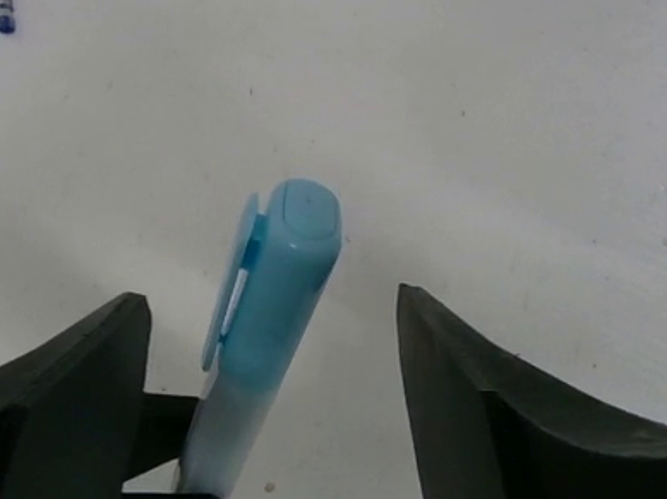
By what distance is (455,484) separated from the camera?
9.9 cm

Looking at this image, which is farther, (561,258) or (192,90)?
(192,90)

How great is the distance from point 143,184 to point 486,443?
0.893 ft

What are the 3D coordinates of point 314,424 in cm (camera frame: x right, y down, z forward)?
(-0.8, 7.2, 28.5)

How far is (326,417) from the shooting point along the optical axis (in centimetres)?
28.2

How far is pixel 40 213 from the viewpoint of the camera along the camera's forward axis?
14.21 inches

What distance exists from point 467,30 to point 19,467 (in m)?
0.217

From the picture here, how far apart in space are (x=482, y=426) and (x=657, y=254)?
0.164 metres

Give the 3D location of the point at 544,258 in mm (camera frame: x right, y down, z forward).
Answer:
(73, 3, 238)

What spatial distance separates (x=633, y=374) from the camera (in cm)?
22.7

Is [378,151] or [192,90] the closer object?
[378,151]

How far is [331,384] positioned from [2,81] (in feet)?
0.852

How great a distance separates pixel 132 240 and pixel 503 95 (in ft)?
0.619

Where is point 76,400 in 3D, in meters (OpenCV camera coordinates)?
(-0.038, 0.022, 0.098)

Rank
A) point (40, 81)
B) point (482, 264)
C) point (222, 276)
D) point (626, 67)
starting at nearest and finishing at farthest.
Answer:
point (626, 67) < point (482, 264) < point (222, 276) < point (40, 81)

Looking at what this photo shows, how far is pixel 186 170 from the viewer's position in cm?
31.2

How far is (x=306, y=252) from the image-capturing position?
116mm

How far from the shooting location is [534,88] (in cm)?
23.7

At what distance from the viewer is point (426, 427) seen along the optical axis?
0.389ft

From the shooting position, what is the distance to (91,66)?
33.9 centimetres

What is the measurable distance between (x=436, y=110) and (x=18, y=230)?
249 mm

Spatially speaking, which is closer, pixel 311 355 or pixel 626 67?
pixel 626 67

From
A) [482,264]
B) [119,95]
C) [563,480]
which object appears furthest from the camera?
[119,95]
